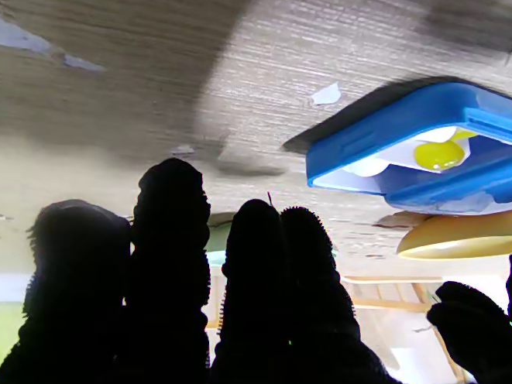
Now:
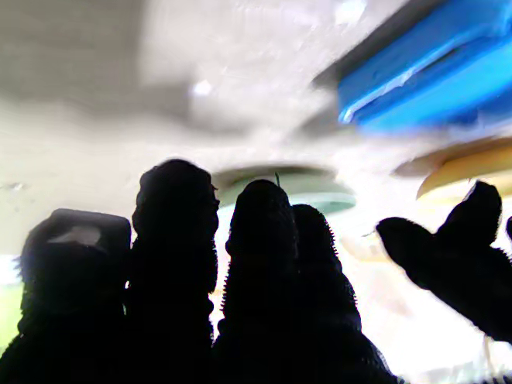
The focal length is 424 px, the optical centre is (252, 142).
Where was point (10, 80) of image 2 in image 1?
[0, 133]
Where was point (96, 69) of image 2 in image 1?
[83, 128]
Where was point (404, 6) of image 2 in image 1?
[370, 94]
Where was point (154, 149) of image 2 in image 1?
hidden
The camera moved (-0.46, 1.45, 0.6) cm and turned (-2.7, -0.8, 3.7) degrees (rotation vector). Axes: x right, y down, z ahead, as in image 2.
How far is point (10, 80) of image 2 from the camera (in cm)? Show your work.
Match in image 1: (0, 133)
Lens distortion: small
With the camera's turn undone = (0, 133) rotated by (2.7, 0.8, -3.7) degrees = (7, 129)
Parallax in y = 129 - 80 = 49 px
Pixels from centre = 129 - 142 = -13 px
Depth = (focal length · move down - pixels from centre · move ahead) / parallax = (424 · 1.45 - (-13) · 0.6) / 49 = (614.8 - (-7.8)) / 49 = 622.6 / 49 = 12.7 cm
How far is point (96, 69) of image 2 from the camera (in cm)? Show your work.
Match in image 1: (83, 128)
Lens distortion: small
With the camera's turn undone = (83, 128) rotated by (2.7, 0.8, -3.7) degrees = (88, 119)
Parallax in y = 119 - 69 = 50 px
Pixels from centre = 119 - 142 = -23 px
Depth = (focal length · move down - pixels from centre · move ahead) / parallax = (424 · 1.45 - (-23) · 0.6) / 50 = (614.8 - (-13.8)) / 50 = 628.6 / 50 = 12.6 cm
